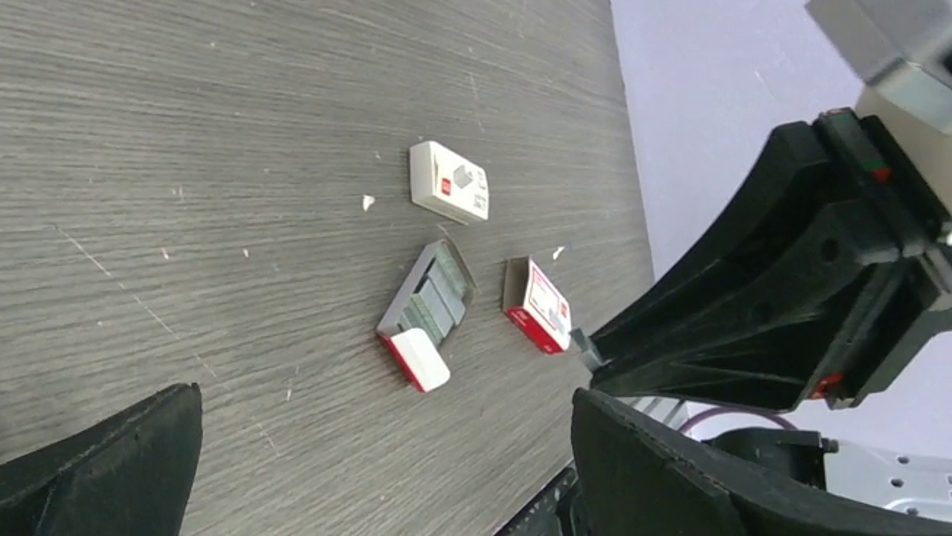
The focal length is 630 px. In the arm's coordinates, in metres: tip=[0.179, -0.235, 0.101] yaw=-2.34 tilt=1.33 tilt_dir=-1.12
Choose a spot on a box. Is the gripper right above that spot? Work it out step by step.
Box: pixel (535, 305)
Where the gripper would land: (161, 428)
Offset right in the picture: about 0.242 m
Offset up in the picture: about 0.098 m
Picture right, in the arm's axes = (cos(yaw), sin(yaw)) = (cos(-2.34), sin(-2.34)) = (-0.696, -0.718)
Picture up, in the arm's axes = (-sin(yaw), cos(yaw)) = (0.718, -0.696)
Move = offset right * picture right + offset up * picture up = 0.242 * (-0.696, -0.718) + 0.098 * (0.718, -0.696) = (-0.098, -0.242) m
Target = tip + move = (0.179, -0.235) + (-0.098, -0.242) = (0.081, -0.477) m
Distance to move = sqrt((-0.098)^2 + (-0.242)^2) = 0.261 m
Lined up (within 0.02 m)? 0.261 >= 0.02, so no
